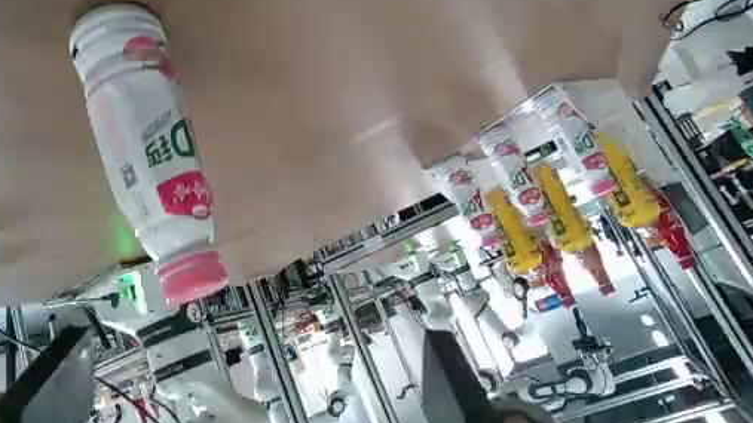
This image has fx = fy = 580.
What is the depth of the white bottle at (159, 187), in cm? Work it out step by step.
Physical span ≈ 20.0 cm
Edges: (106, 6), (192, 298)
Apparent span = sqrt((192 - 106)^2 + (298 - 6)^2) = 304 px
Distance = focal length * physical span / apparent span = 580 * 20.0 / 304 = 38.2 cm
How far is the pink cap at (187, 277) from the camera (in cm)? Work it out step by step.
Physical span ≈ 3.9 cm
Edges: (162, 286), (224, 266)
Apparent span = sqrt((224 - 162)^2 + (286 - 266)^2) = 65 px
Distance = focal length * physical span / apparent span = 580 * 3.9 / 65 = 34.8 cm
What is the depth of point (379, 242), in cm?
225.6
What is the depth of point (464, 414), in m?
0.10
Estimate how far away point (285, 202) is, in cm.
105.1
